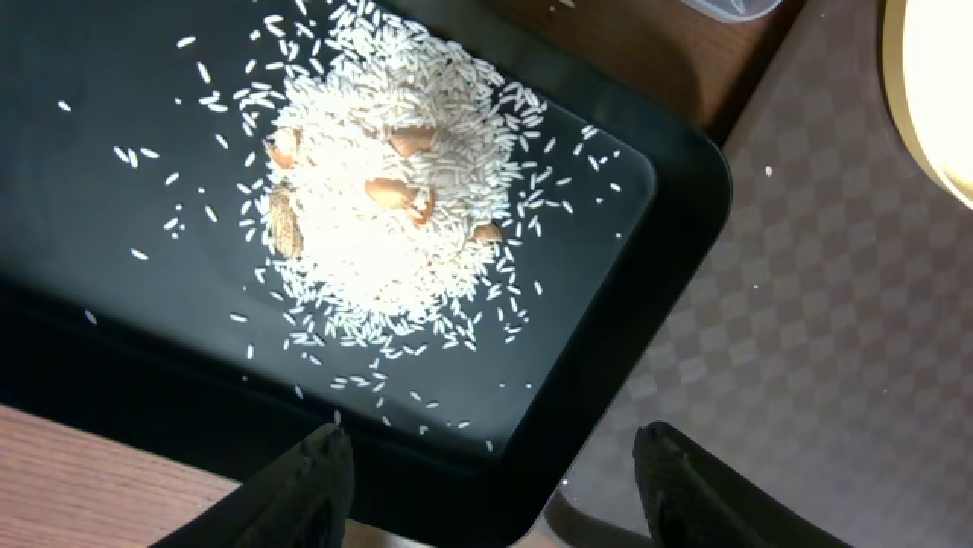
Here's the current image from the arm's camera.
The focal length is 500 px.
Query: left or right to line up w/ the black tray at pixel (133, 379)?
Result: left
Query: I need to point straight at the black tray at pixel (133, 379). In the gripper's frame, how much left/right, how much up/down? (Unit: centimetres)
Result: left: 14.1, down: 5.0
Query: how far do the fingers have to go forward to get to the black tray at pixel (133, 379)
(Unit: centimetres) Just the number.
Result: 8.4
